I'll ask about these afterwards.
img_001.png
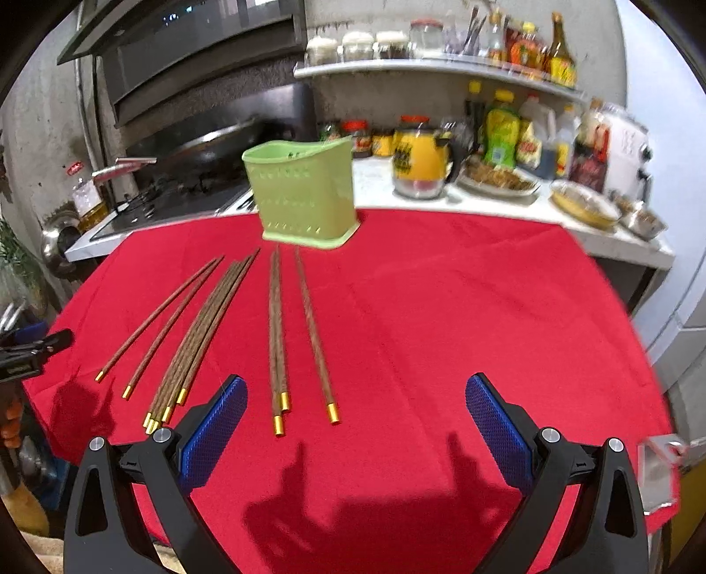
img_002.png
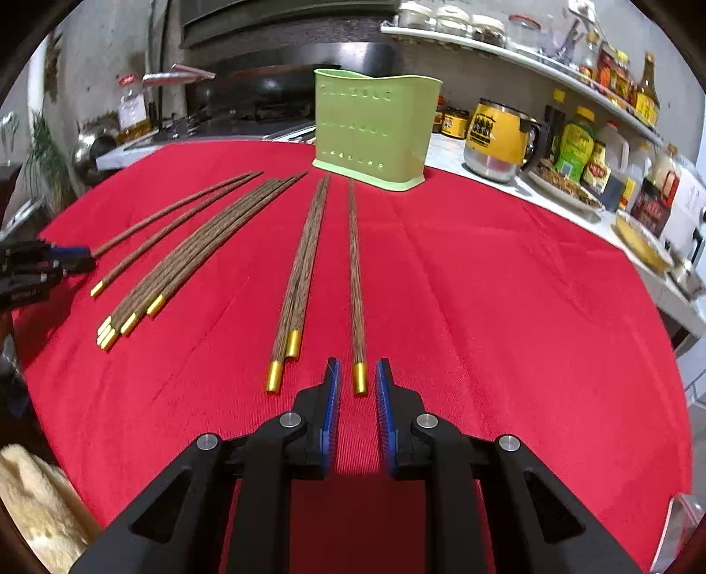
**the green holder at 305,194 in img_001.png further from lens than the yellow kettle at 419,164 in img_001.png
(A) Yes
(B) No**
(B) No

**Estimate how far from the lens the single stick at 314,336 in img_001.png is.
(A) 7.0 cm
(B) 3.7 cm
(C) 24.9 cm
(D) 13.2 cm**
(C) 24.9 cm

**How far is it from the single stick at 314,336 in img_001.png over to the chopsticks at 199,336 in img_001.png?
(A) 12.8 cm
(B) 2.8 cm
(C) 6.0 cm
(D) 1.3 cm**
(A) 12.8 cm

